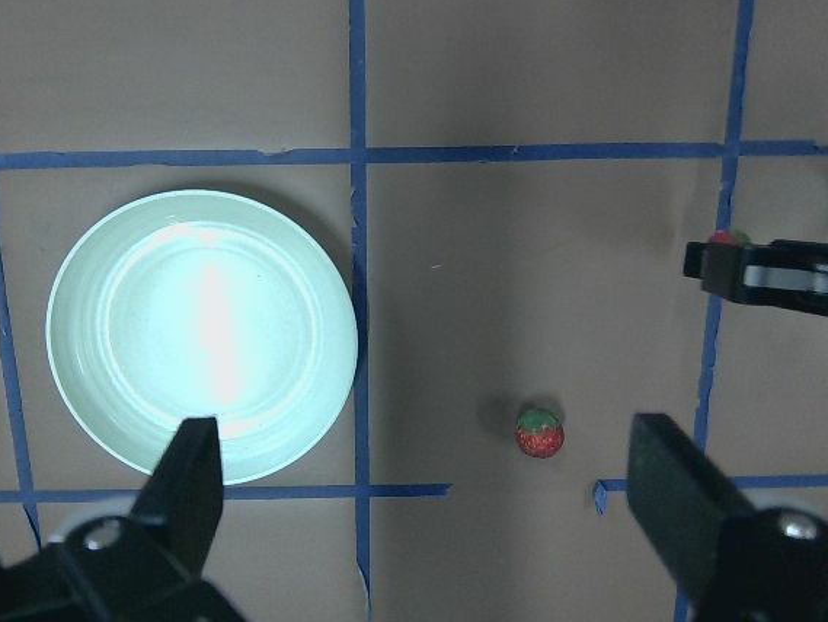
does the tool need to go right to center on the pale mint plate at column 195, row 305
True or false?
false

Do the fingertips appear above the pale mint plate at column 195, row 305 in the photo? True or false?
false

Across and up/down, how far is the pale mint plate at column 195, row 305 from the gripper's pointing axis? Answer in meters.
left 0.135 m, down 0.044 m

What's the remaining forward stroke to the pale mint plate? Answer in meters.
approx. 0.282 m

